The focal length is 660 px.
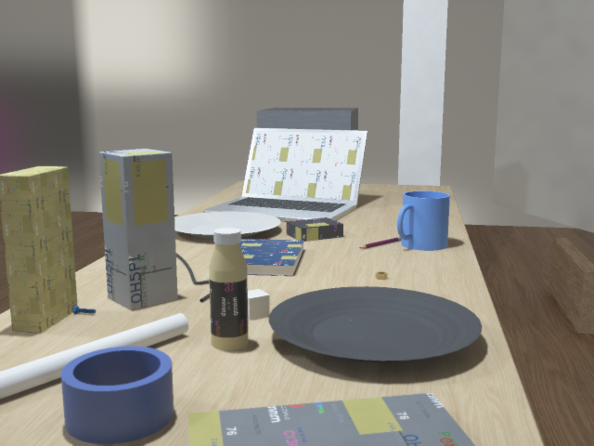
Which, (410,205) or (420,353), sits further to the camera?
(410,205)

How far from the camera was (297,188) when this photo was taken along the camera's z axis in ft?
5.437

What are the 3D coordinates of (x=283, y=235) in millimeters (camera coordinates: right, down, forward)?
(-27, 25, 1319)

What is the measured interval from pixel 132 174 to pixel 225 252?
201 mm

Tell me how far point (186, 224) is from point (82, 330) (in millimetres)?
578

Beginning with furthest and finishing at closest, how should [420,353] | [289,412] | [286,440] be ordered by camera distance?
[420,353], [289,412], [286,440]

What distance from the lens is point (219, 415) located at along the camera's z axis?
1.864 feet

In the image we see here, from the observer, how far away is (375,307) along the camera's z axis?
0.870m

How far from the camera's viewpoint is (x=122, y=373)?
24.90 inches

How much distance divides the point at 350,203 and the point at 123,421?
110.3cm

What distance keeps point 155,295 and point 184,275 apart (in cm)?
14.5

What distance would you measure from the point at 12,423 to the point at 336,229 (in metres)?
0.795

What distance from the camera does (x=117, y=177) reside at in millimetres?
857

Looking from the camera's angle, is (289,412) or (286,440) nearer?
(286,440)

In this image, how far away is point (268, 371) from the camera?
69.5 cm

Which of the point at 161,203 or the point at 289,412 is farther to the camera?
the point at 161,203

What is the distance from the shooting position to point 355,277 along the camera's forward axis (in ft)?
3.388

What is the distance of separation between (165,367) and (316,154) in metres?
1.125

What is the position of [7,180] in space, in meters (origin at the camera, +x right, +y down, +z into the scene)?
(-0.336, -0.049, 0.768)

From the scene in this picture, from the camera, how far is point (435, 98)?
2.547 metres

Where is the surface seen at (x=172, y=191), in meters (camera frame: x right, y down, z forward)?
(-0.169, -0.042, 0.892)

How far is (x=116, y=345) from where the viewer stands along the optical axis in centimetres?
71.6

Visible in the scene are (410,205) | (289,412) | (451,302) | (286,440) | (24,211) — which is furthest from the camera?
(410,205)
